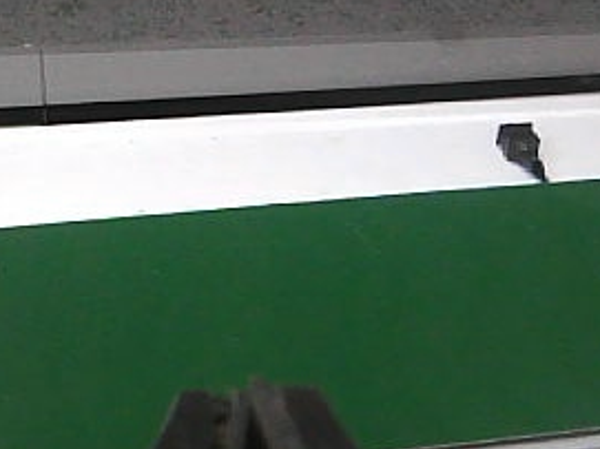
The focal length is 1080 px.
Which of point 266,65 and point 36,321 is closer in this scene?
point 36,321

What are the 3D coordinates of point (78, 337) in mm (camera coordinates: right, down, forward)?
(-90, 46, 436)

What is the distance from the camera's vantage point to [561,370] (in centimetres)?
44.0

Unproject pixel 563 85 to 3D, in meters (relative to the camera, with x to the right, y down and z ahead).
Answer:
(0.176, -0.094, 0.739)

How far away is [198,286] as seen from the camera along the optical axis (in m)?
0.464

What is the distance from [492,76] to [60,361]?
0.401 meters

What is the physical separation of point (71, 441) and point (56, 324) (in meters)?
0.062

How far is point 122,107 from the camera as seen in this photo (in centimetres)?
67.9

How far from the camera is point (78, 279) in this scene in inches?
18.13

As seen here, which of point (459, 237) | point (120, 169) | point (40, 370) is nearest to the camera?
point (40, 370)

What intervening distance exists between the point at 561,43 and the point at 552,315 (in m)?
0.300

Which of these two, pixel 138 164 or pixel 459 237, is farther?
pixel 138 164

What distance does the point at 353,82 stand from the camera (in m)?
0.703

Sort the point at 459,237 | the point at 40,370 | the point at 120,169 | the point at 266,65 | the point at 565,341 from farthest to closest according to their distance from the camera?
1. the point at 266,65
2. the point at 120,169
3. the point at 459,237
4. the point at 565,341
5. the point at 40,370

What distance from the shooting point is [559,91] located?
2.430 feet

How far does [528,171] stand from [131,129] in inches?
9.61

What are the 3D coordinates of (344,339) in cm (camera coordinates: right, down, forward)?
(1.8, 4.7, 44.6)

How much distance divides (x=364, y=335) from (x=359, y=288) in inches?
1.11

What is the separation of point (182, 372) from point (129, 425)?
0.108 feet

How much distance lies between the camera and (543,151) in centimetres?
68.4

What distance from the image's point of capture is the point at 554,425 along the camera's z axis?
1.371 ft

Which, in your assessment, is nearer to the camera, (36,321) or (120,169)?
(36,321)

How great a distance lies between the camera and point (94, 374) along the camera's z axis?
16.58 inches
